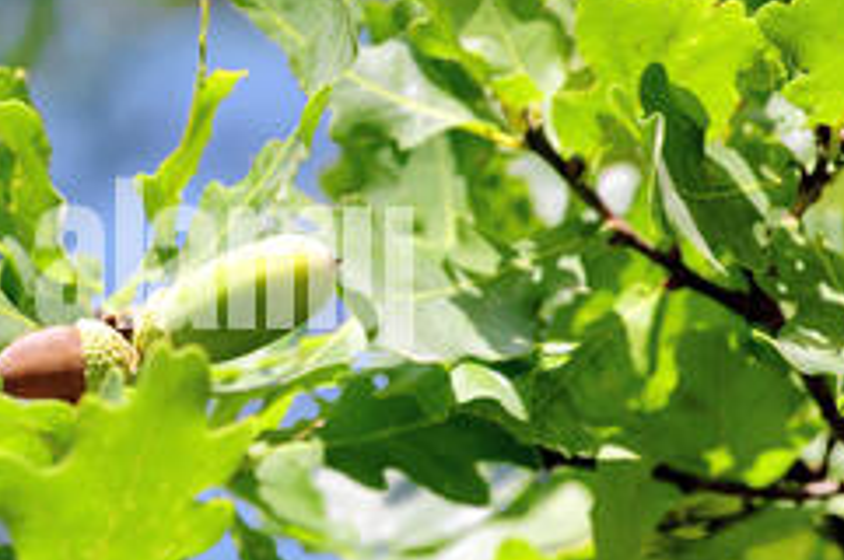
Query: between the acorn at pixel (243, 299) and point (674, 407) which is further from camera
Result: point (674, 407)
Query: I want to know how far the acorn at pixel (243, 299) is from the brown acorn at pixel (64, 362).
Result: ~28 mm
Query: Which has the larger distance to the camera, the brown acorn at pixel (64, 362) or point (432, 183)?
Result: point (432, 183)
Query: Distance of point (674, 407) relative to point (824, 22)?
Result: ~85 mm
Query: I want to know how far point (824, 22) is from the camera.
Result: ~377 mm
Query: How much is the distance from point (436, 442) to point (432, 183)?
Result: ~46 mm
